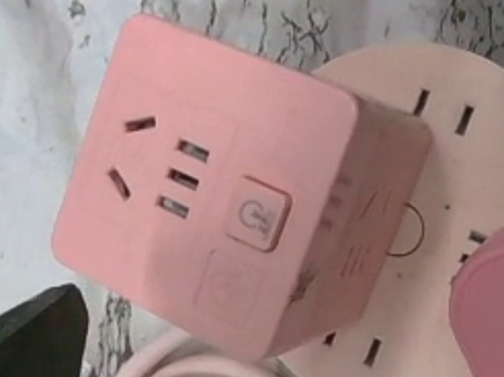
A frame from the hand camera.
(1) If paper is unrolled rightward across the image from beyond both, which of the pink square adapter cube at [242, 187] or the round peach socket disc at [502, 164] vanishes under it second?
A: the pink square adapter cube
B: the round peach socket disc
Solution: B
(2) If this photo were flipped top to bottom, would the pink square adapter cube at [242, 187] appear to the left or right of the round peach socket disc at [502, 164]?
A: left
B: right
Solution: A
